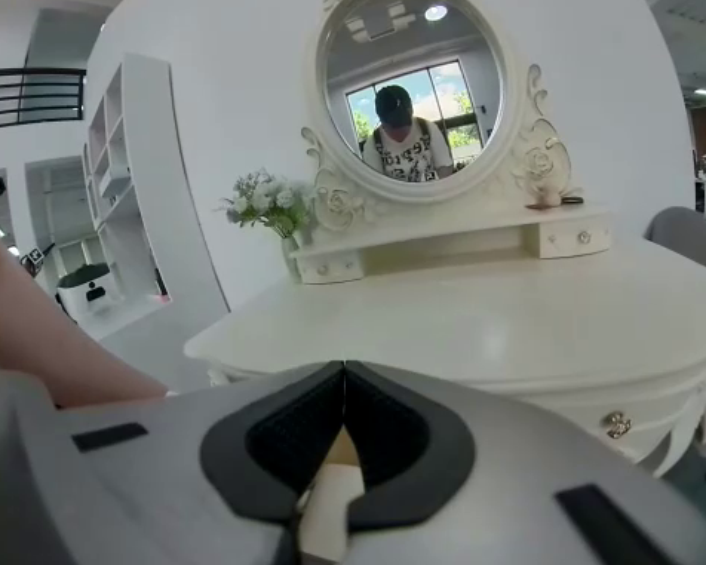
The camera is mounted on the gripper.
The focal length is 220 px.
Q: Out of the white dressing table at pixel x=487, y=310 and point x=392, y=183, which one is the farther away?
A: Point x=392, y=183
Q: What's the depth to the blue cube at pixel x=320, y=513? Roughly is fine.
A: I don't see any blue cube in this image.
